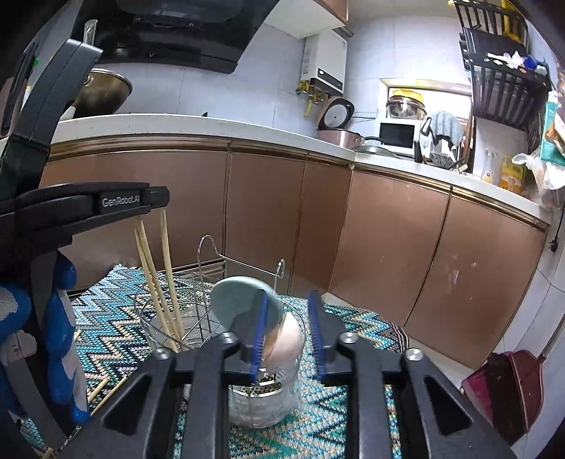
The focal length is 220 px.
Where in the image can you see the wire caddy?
(212, 282)

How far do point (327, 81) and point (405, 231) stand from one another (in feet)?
3.640

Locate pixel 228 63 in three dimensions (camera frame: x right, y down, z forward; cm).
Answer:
(-29.3, -87.9, 78.1)

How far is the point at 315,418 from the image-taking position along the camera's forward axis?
0.178m

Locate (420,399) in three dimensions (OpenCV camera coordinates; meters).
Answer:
(0.039, 0.047, 0.042)

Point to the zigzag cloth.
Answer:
[105, 317]

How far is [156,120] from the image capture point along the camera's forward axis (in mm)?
349

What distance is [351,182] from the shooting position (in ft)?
3.030

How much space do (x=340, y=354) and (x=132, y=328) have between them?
328mm

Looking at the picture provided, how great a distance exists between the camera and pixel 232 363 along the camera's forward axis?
2.57 inches

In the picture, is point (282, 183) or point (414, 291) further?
point (414, 291)

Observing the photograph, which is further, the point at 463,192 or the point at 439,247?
the point at 439,247

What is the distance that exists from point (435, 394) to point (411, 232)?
839 mm

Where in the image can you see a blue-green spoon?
[236, 300]

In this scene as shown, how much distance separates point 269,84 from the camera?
106.0cm

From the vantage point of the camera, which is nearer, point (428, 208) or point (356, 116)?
point (428, 208)

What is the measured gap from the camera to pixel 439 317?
696 millimetres

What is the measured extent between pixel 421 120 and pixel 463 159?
42.1 cm

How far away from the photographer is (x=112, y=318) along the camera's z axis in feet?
0.838

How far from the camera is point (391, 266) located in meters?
0.840

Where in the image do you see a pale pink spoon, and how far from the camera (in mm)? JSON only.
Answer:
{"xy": [291, 344], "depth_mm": 134}

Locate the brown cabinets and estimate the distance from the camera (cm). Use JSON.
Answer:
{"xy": [282, 212], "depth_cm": 71.4}
